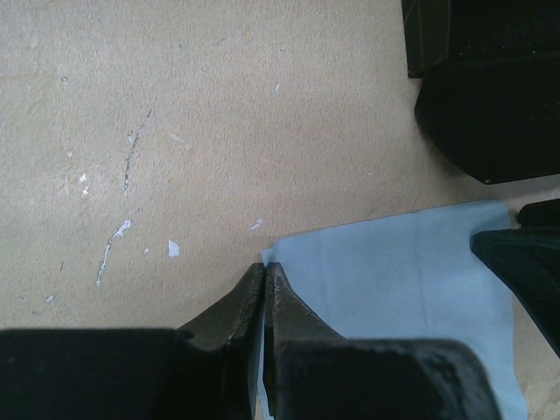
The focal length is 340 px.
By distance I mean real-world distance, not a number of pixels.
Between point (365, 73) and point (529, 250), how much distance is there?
0.328ft

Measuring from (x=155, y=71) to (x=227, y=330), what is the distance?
0.359ft

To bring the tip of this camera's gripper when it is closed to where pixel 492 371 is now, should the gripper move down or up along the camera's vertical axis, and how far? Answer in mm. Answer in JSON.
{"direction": "down", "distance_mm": 61}

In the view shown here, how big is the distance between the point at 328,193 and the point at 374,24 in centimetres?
7.7

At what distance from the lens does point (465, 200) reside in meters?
0.167

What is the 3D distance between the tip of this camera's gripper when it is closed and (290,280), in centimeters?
1.5

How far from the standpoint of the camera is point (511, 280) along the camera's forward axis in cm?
15.0

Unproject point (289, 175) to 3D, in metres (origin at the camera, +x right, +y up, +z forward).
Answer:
(0.002, 0.017, 0.150)

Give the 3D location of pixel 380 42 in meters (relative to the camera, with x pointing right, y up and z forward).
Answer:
(0.043, 0.076, 0.150)

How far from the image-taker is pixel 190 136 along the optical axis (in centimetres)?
14.1

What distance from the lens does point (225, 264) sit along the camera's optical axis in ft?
0.492

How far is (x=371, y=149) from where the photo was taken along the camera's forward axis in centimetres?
15.5

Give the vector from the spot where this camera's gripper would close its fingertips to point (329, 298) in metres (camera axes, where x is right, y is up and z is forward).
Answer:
(0.029, -0.016, 0.012)

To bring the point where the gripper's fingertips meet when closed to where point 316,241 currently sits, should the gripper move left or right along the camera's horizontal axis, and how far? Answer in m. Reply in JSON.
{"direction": "right", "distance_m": 0.023}

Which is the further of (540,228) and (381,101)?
(381,101)

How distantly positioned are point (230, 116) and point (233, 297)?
3.09 inches

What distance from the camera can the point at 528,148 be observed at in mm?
135

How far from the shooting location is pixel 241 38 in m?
0.140

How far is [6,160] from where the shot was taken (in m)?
0.130

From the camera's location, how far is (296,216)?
15.3cm

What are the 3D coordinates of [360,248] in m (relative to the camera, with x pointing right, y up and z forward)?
(0.036, -0.017, 0.160)

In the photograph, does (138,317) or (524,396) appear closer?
(138,317)

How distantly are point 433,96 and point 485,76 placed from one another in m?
0.025

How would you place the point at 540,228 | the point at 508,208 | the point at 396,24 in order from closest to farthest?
1. the point at 540,228
2. the point at 396,24
3. the point at 508,208

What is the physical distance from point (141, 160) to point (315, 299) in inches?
3.86

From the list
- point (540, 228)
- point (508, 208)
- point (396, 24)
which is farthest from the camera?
point (508, 208)
